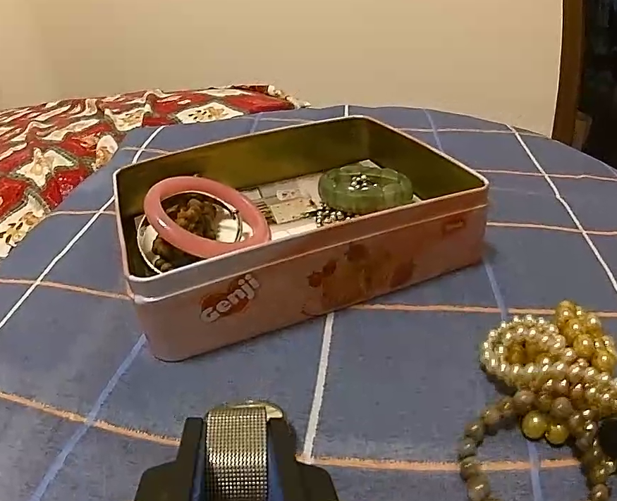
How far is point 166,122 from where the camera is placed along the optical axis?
1.665ft

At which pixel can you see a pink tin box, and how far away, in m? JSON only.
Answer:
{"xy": [319, 285], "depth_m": 0.203}

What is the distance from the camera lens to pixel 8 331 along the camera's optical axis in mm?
197

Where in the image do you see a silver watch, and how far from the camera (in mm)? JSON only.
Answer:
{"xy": [238, 461], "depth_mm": 99}

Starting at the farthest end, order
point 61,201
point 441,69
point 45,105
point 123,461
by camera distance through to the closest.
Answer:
point 441,69 > point 45,105 > point 61,201 > point 123,461

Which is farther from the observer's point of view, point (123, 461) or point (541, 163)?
point (541, 163)

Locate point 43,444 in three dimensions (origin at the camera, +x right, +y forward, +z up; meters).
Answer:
(-0.106, 0.138, -0.077)

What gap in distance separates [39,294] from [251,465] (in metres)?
0.197

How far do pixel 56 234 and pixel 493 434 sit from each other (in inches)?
12.05

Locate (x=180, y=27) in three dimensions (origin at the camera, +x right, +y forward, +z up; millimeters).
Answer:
(-476, 1561, 939)

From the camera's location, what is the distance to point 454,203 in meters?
0.216

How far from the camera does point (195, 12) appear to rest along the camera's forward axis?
1496mm

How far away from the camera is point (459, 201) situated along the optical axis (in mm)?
216

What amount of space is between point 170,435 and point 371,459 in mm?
79

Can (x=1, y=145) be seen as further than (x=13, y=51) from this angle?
No

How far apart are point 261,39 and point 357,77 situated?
1.256ft

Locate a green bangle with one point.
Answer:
[365,187]

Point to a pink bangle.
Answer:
(206, 218)

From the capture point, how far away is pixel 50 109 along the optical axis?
2.632ft

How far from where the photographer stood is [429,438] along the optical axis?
151 mm

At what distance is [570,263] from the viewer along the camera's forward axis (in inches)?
9.63
